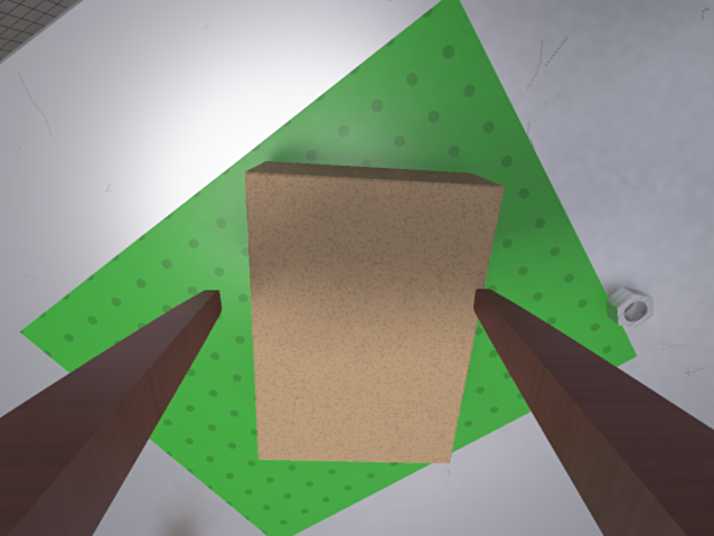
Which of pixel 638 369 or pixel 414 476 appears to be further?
pixel 414 476

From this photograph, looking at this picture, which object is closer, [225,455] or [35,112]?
[35,112]

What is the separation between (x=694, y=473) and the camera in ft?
0.224

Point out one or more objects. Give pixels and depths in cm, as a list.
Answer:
- nut (636, 309): 21.4 cm
- box (364, 307): 16.4 cm

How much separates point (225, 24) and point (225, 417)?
21.6cm

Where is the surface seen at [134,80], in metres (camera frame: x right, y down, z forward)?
(-0.100, -0.084, 0.169)

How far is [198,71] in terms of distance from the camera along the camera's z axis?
0.168 meters

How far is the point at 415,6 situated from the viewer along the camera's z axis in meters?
0.161

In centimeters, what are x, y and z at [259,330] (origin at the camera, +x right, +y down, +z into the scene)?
(-4.4, 2.8, 16.7)

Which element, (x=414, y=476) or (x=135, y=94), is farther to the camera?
(x=414, y=476)

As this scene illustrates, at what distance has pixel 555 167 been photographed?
188 millimetres

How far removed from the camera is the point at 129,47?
16.4cm

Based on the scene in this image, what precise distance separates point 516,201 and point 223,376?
0.194 m

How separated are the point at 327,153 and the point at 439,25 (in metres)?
0.074

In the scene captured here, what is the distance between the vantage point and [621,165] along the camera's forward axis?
0.188 meters

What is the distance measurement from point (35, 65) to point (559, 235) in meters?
0.262

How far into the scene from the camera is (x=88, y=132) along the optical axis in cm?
17.6

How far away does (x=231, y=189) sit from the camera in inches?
7.35
